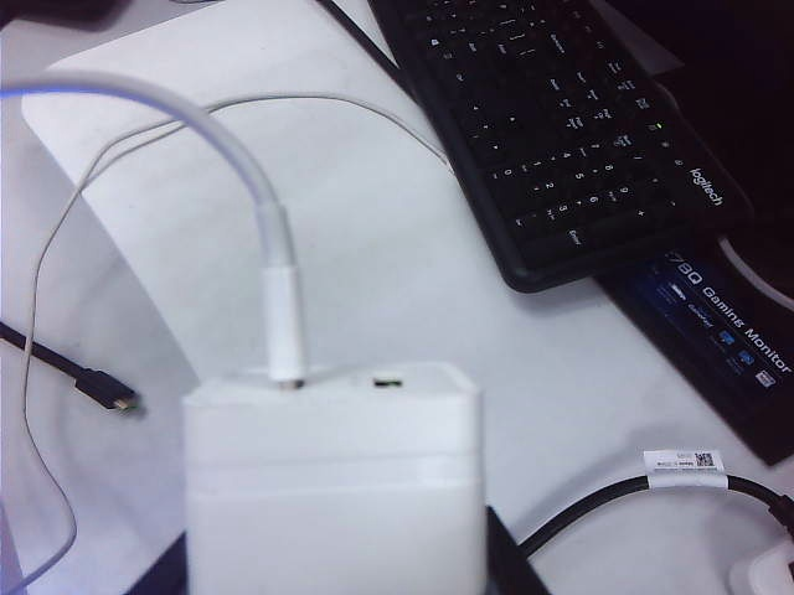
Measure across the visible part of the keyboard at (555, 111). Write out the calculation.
Actual size ≈ 14.8 cm
Edges: (452, 162), (641, 69)
Size in pixels = √((641 − 452)² + (162 − 69)²) = 211 px
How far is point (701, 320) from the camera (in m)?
0.334
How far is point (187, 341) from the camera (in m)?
0.337
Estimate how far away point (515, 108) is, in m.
0.383
